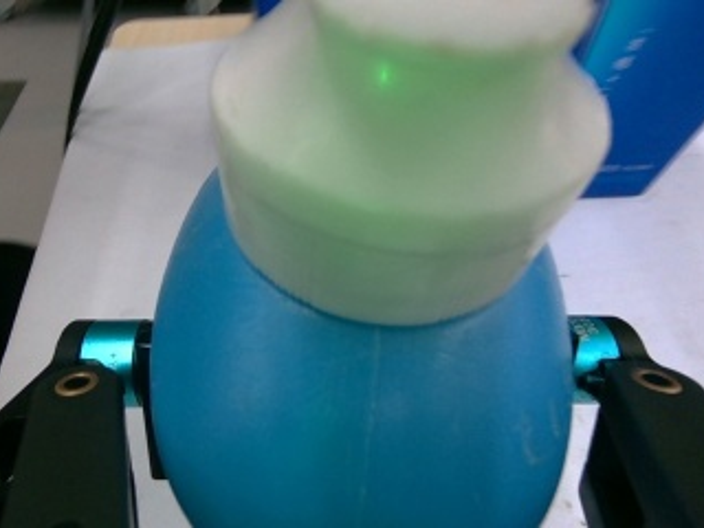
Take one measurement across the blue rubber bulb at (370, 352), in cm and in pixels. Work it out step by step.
Physical size ≈ 6.3 cm
Endpoints: (152, 352), (568, 352)
Size in the image = 568 − 152 = 416 px
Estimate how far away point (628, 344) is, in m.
0.085
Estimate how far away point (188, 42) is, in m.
0.445
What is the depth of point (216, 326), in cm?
6.8
